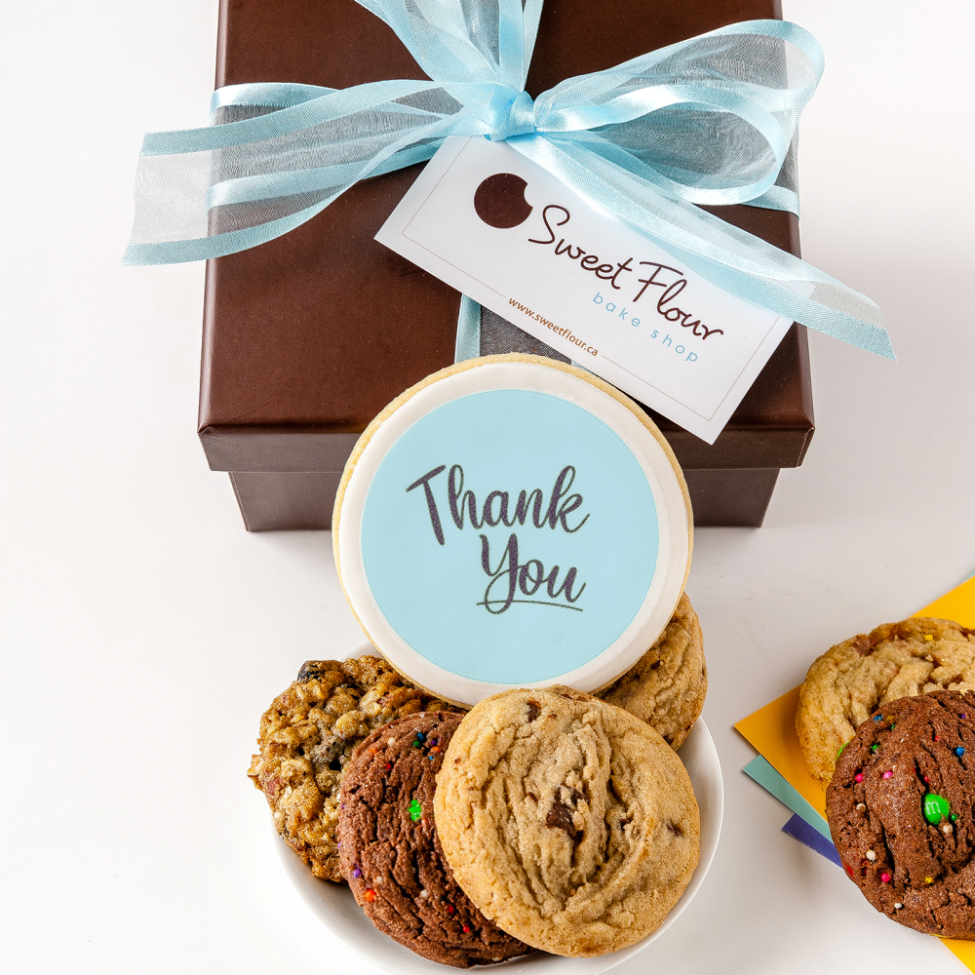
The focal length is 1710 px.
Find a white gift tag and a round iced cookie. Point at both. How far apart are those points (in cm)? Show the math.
White gift tag: at (583, 283), depth ≈ 42.6 cm
Round iced cookie: at (511, 530), depth ≈ 40.3 cm
Gap across the image ≈ 6.4 cm
Depth gap = 42.6 - 40.3 = 2.3 cm
Distance = √(gap across the image² + depth gap²) = √(6.4² + 2.3²) = 6.8 cm
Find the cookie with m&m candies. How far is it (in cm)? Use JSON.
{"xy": [410, 847], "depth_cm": 36.1}
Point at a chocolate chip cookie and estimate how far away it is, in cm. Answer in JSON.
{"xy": [566, 820], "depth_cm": 35.6}
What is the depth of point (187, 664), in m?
0.451
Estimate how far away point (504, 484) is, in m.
0.403
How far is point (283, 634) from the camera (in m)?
0.456
